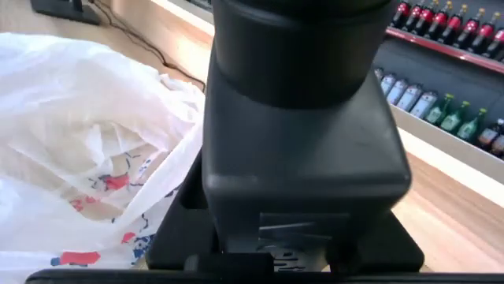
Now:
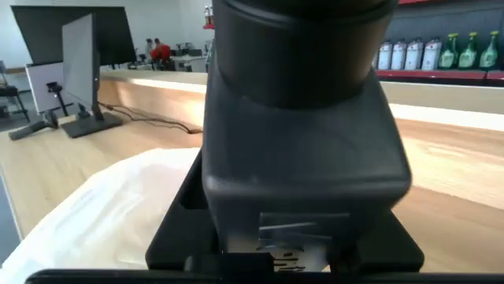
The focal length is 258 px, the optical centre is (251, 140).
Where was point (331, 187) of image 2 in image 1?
on the gripper
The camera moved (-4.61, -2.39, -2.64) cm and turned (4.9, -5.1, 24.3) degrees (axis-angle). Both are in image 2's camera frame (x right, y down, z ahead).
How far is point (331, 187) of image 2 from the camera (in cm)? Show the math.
Match in image 1: it moves with the camera, so can't triangulate
Estimated depth ≈ 5.4 cm
